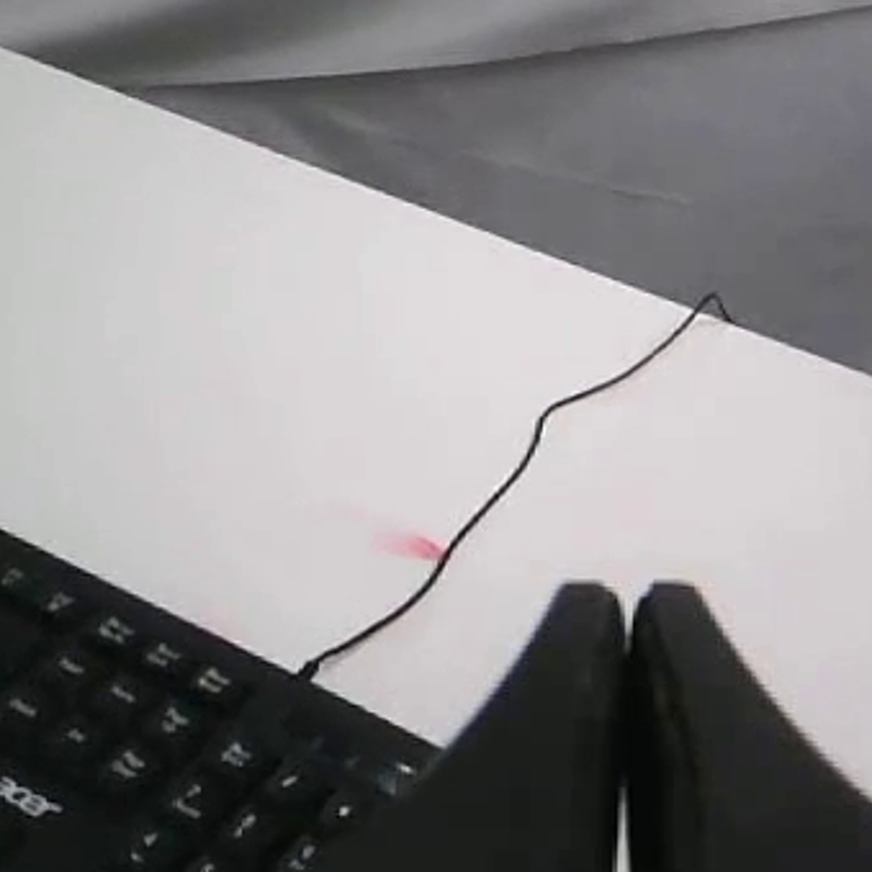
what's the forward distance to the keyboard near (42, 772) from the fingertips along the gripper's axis 20.5 centimeters.
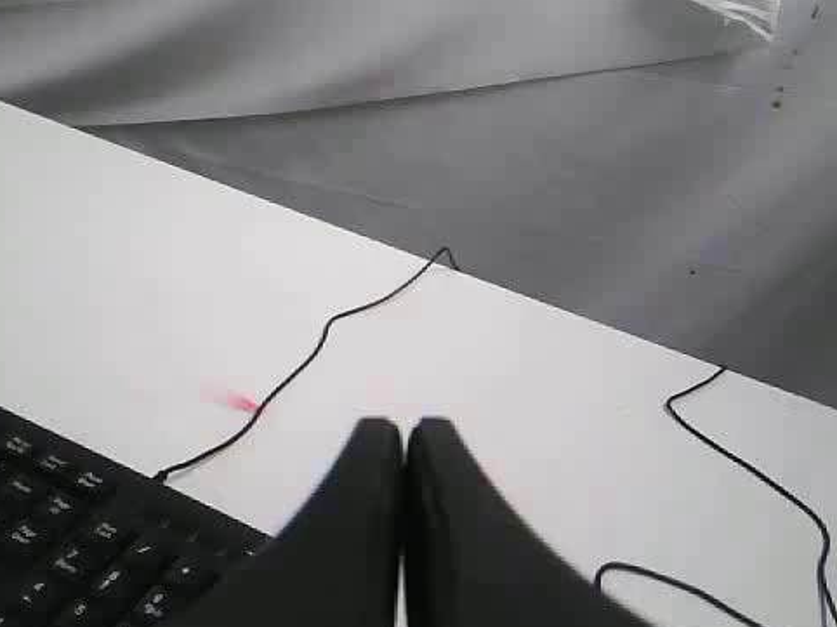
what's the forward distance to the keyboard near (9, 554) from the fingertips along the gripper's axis 17.0 centimeters.
